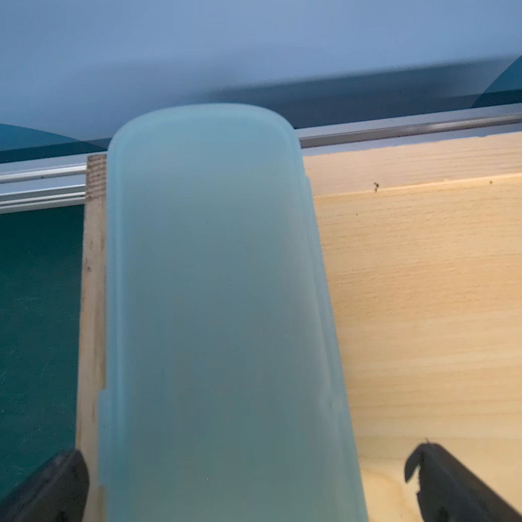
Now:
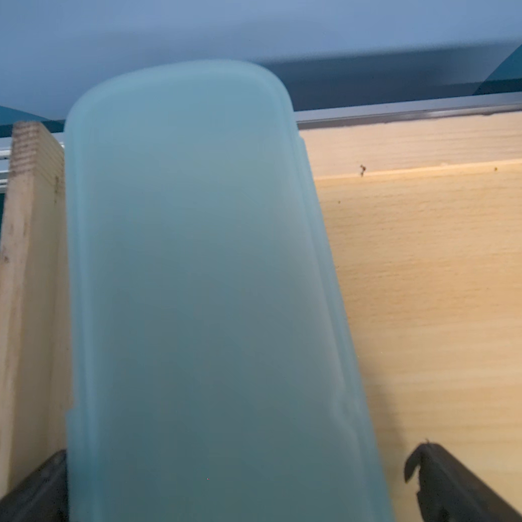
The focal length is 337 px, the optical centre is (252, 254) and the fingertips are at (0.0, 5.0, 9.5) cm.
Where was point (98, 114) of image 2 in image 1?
[134, 149]
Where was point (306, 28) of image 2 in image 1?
[312, 53]
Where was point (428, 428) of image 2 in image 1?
[437, 403]
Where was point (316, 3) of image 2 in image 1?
[321, 31]
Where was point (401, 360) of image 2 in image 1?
[414, 347]
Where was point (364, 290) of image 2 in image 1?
[381, 288]
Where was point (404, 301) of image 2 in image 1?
[415, 297]
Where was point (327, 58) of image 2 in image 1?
[331, 78]
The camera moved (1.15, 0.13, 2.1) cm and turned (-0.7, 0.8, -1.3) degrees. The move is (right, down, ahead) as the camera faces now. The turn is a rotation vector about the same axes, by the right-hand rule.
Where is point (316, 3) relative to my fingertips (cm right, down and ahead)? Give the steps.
Same point in image 1: (321, 31)
Lens distortion: small
Corrected for the turn = (321, 31) rotated by (0.7, -0.8, 1.3) degrees = (322, 27)
Shift in y = 27 - 3 = 24 px
Pixels from centre = 27 - 254 = -227 px
Depth = (focal length * move down - pixels from centre * move ahead) / shift = (337 * 0.13 - (-227) * 2.1) / 24 = (43.81 - (-476.7)) / 24 = 520.51 / 24 = 21.7 cm
Right of the camera ≈ 4.2 cm
Down from the camera ≈ -15.2 cm
Offset = (right, down, depth) - fingertips = (4.2, -15.2, 21.7) - (0.0, 5.0, 9.5) = (4.2, -20.2, 12.2) cm
Between the fingers? no
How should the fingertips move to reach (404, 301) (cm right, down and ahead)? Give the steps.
Same point in image 1: (415, 297)
Lens distortion: small
Corrected for the turn = (415, 297) rotated by (0.7, -0.8, 1.3) degrees = (408, 296)
Shift in y = 296 - 301 = -5 px, too small to triangulate
Depth ≈ 12.7 cm
Right of the camera = (x - centre x) * depth / focal length = (404 - 252) * 12.7 / 337 = 5.7 cm
Down from the camera = (y - centre y) * depth / focal length = (301 - 254) * 12.7 / 337 = 1.8 cm
Offset = (right, down, depth) - fingertips = (5.7, 1.8, 12.7) - (0.0, 5.0, 9.5) = (5.7, -3.2, 3.2) cm
Between the fingers? no
